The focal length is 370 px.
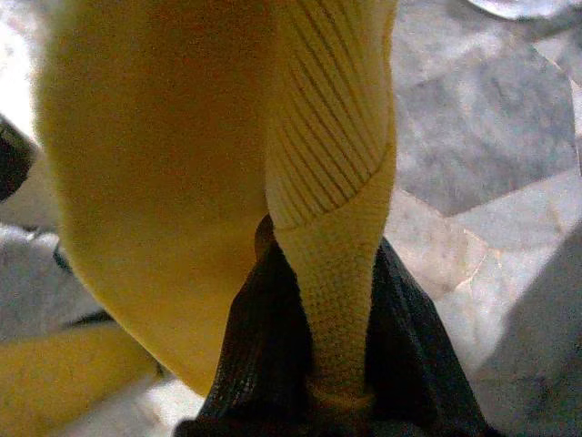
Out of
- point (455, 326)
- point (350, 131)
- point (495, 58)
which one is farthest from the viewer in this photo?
point (495, 58)

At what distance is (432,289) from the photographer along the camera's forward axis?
2.236 feet

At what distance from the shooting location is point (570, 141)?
31.10 inches

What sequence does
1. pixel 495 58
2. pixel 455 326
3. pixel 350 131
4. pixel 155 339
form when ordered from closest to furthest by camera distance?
pixel 350 131, pixel 155 339, pixel 455 326, pixel 495 58

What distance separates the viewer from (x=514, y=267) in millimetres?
705

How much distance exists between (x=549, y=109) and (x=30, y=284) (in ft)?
3.663

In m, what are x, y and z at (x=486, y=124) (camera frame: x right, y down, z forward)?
(0.430, -0.194, 0.791)

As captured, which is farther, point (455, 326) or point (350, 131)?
point (455, 326)

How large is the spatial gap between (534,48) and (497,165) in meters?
0.332

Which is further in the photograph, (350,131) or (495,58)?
(495,58)

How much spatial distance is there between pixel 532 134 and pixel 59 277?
994 mm

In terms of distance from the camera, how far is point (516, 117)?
80.0cm

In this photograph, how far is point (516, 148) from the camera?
30.62 inches

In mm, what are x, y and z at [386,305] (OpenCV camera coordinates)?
(16, 15, 60)

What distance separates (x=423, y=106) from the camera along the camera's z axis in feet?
2.606

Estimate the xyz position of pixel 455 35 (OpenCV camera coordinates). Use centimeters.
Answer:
(39.3, -41.9, 85.6)

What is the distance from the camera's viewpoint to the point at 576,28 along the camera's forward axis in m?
0.877

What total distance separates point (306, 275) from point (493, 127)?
87.7 cm

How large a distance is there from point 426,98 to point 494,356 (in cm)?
53.4

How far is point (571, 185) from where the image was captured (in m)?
0.761

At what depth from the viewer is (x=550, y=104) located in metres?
0.816

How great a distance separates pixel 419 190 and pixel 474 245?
148 mm

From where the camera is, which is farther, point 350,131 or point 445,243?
point 445,243
